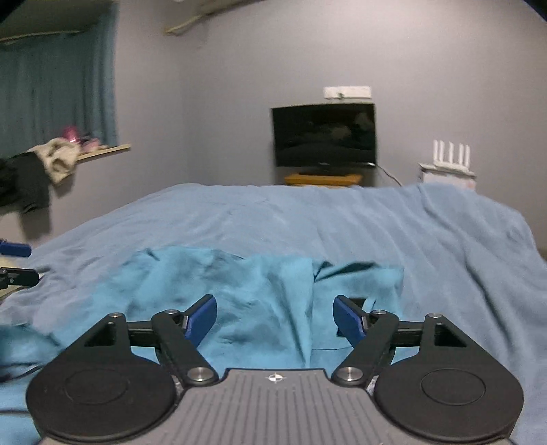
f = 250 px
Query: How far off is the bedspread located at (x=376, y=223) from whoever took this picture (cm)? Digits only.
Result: 59.2
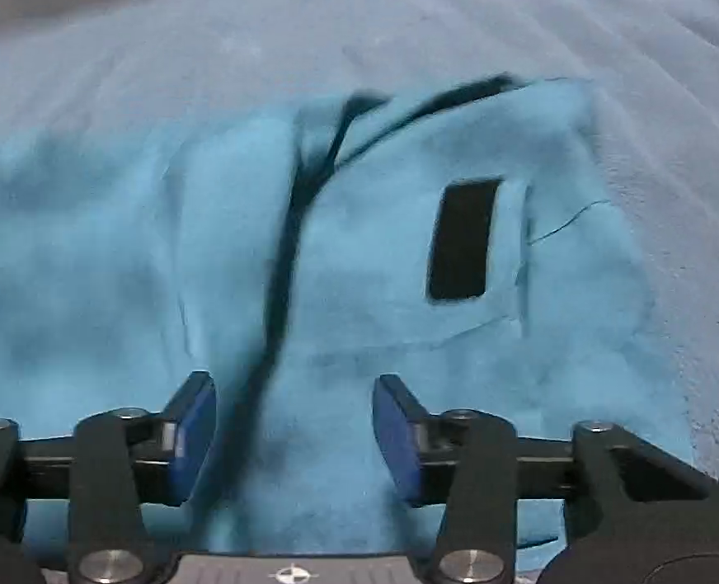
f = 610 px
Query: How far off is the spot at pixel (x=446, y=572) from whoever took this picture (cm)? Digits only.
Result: 6.0
